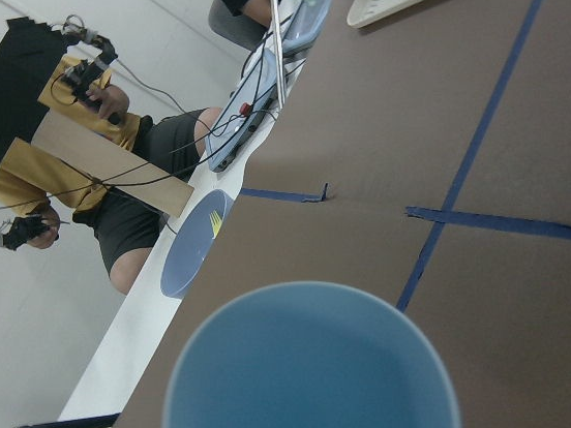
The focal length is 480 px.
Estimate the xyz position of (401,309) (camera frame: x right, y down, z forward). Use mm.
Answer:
(82, 68, 341)

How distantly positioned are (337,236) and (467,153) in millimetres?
138

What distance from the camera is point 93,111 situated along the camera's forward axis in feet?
4.459

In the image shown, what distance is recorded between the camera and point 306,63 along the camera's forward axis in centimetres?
72.9

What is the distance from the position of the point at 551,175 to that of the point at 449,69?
0.172m

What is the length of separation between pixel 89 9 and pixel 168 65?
43.1cm

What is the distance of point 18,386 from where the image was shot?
7.356 ft

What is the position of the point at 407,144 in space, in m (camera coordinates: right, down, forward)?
(0.108, -0.062, 0.431)

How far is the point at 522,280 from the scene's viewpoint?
278mm

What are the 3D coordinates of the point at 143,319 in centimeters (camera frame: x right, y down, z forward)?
(-32.5, 24.3, 109.1)

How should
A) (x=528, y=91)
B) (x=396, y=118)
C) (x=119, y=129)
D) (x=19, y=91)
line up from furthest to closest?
1. (x=119, y=129)
2. (x=19, y=91)
3. (x=396, y=118)
4. (x=528, y=91)

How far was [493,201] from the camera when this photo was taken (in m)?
0.322

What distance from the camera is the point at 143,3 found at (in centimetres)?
238.5

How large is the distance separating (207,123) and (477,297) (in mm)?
1158

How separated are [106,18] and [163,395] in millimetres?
2195

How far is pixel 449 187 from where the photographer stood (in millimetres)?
362

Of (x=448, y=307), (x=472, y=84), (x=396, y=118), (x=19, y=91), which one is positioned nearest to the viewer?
(x=448, y=307)

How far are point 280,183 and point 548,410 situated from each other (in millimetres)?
417

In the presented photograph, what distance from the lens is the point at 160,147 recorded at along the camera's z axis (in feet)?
4.946

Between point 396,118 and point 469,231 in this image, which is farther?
point 396,118

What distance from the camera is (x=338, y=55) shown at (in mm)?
646

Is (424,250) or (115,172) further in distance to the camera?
(115,172)
